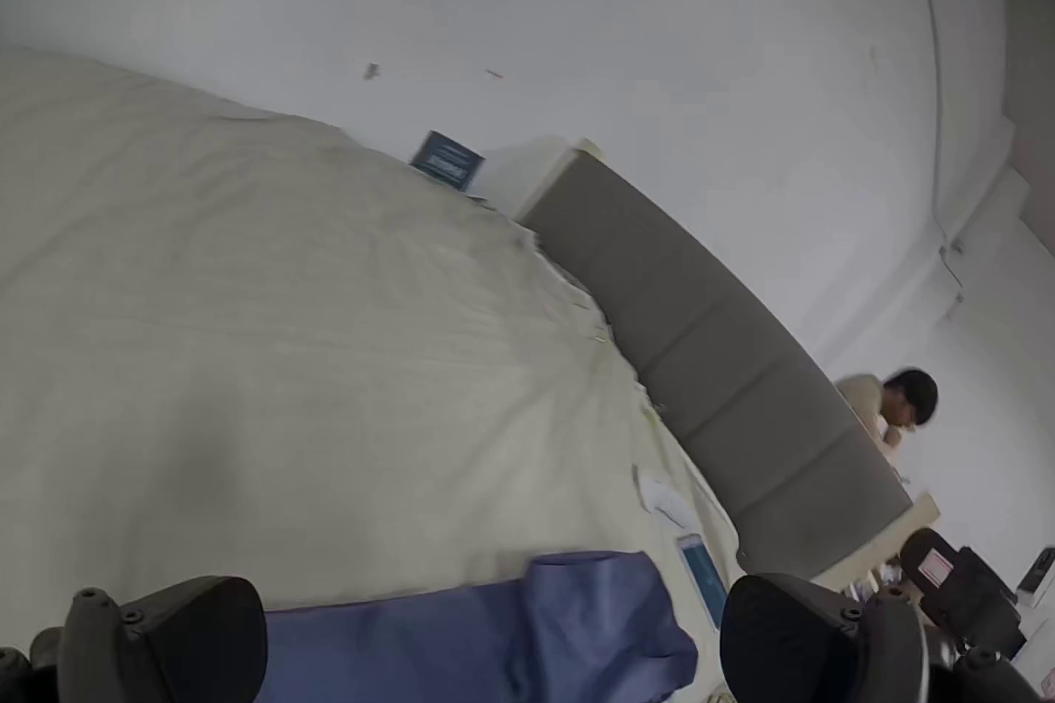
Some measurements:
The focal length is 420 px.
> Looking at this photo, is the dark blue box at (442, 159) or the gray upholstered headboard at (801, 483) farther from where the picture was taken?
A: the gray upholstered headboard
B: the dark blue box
B
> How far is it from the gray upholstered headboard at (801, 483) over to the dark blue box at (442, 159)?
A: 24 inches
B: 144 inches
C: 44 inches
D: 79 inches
C
